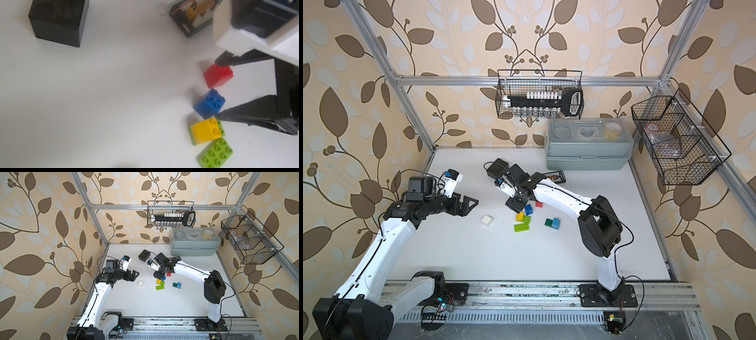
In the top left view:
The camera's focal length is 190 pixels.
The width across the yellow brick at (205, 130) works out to 42 millimeters.
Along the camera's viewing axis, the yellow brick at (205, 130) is 307 millimeters out.
